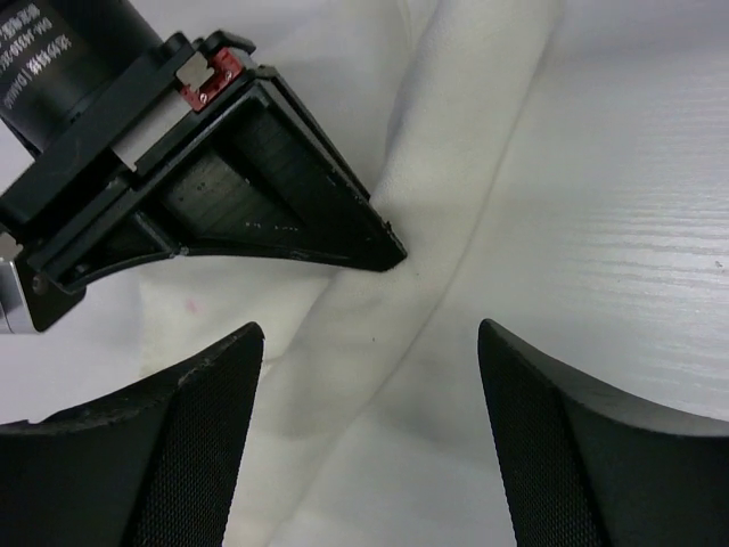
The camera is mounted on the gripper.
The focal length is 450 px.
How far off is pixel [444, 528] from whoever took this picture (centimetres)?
17.4
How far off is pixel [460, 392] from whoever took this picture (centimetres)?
17.6
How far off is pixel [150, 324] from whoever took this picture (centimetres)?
26.7
